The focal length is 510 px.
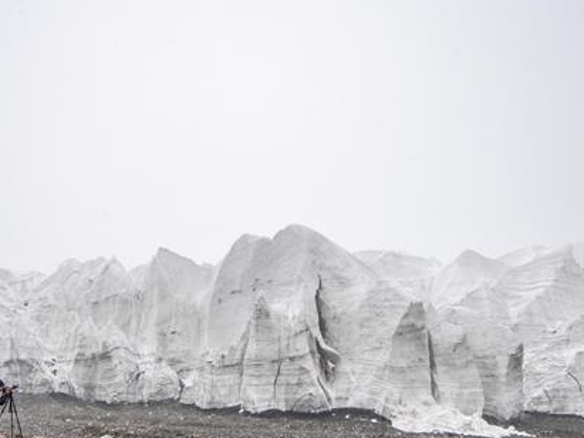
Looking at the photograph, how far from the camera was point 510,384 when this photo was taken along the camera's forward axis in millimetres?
27158

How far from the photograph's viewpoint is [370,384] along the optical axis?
26.1m

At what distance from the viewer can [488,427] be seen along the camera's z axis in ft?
72.8

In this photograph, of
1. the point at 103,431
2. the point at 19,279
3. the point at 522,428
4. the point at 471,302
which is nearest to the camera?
the point at 103,431

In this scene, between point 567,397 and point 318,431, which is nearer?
point 318,431

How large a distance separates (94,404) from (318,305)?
51.6ft

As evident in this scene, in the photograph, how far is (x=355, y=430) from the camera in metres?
21.4

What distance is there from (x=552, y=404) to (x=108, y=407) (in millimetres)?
26163

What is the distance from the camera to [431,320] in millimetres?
29381

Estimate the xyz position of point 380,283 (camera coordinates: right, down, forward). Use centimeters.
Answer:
(540, 423, 3088)

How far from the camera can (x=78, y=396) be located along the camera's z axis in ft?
105

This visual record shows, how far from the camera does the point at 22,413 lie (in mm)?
24783

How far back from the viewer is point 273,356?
89.3 feet

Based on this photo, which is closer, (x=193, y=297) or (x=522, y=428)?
(x=522, y=428)

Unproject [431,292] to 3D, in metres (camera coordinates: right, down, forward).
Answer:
(11.87, 6.61, 42.92)

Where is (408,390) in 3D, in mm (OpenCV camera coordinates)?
(6212, 9312, 26121)

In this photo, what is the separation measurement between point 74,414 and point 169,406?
6325mm

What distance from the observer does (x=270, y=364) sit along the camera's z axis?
88.9 ft

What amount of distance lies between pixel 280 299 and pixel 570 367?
57.2 feet

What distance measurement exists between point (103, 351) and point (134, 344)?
2823mm

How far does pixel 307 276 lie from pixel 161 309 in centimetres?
1194

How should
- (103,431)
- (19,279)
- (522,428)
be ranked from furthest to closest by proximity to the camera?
1. (19,279)
2. (522,428)
3. (103,431)
